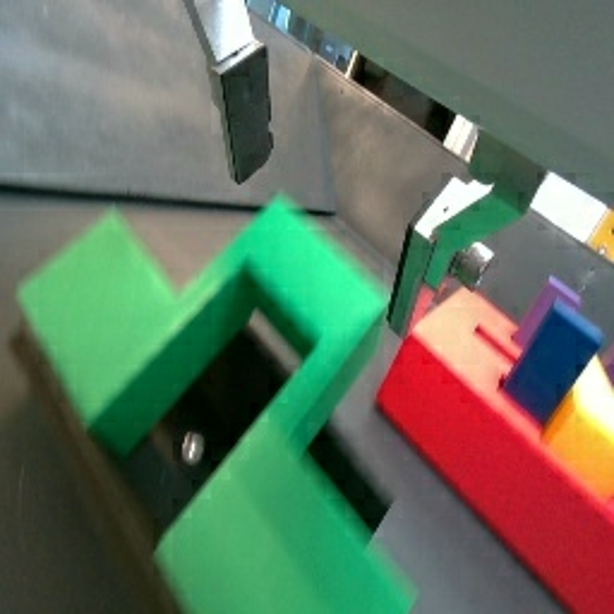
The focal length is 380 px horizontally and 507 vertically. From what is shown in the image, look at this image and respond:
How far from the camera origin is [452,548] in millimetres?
214

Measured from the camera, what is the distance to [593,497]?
211 millimetres

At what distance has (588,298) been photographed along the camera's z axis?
450mm

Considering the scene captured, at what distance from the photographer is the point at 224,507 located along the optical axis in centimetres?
11.2

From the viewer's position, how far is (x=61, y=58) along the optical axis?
278 millimetres

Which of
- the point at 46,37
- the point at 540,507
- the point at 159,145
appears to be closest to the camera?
the point at 540,507

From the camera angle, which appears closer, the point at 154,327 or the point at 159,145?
the point at 154,327

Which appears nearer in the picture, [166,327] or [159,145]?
[166,327]

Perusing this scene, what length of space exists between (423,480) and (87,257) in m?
0.22

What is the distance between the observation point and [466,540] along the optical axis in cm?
22.4

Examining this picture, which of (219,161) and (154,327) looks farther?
(219,161)

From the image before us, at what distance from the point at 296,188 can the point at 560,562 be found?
1.347 feet

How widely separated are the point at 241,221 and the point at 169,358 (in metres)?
0.27

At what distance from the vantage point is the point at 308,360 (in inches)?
5.18

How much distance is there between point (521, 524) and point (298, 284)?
0.20 meters

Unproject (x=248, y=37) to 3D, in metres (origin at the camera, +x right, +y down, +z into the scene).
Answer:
(-0.020, -0.077, 0.142)

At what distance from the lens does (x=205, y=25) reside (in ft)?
0.42

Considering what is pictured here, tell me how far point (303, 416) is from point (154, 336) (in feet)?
0.20

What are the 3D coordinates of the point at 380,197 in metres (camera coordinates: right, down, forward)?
(0.123, -0.126, 0.576)

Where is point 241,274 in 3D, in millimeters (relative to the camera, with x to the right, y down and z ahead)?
(-24, -10, 152)

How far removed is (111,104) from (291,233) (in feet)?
0.78

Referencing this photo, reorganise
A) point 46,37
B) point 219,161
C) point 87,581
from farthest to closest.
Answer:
point 219,161 → point 46,37 → point 87,581

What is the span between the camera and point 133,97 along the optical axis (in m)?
0.32
